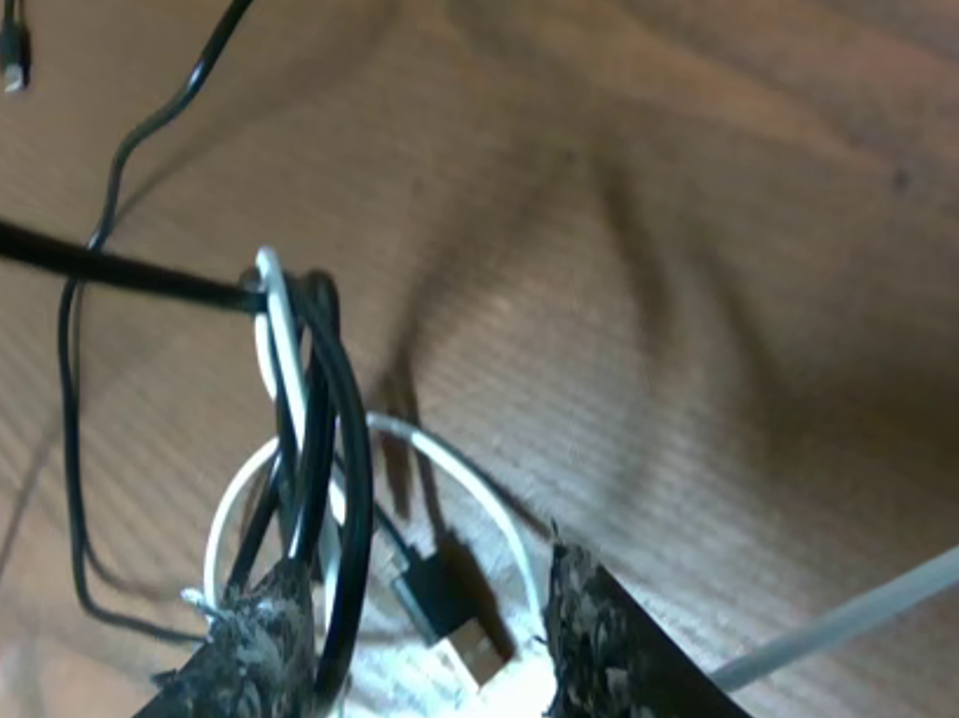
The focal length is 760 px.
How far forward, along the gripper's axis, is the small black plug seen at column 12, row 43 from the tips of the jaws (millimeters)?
228 mm
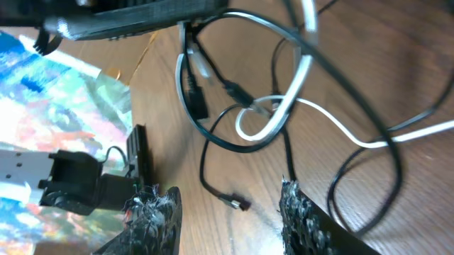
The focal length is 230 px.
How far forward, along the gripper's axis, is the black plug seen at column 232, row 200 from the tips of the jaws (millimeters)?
133 mm
